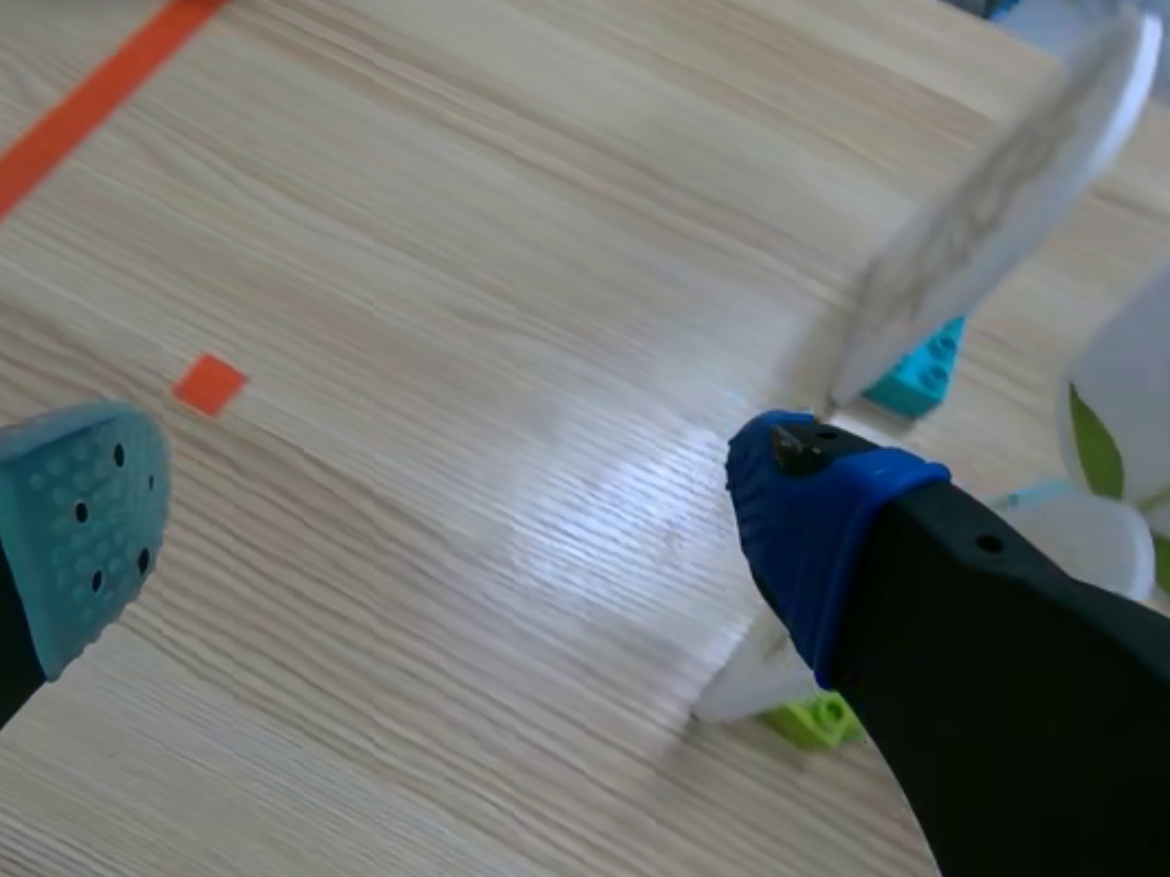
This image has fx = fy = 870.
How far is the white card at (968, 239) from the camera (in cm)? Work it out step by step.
True span ≈ 15.6 cm
Edge pixels: (832, 383), (1161, 37)
Span in pixels = √((1161 - 832)² + (383 - 37)²) = 477 px
Distance from the camera = focal length × true span / span in pixels = 870 × 15.6 / 477 = 28.5 cm
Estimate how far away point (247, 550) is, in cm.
28.6
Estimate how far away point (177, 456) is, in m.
0.30
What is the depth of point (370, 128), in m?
0.37
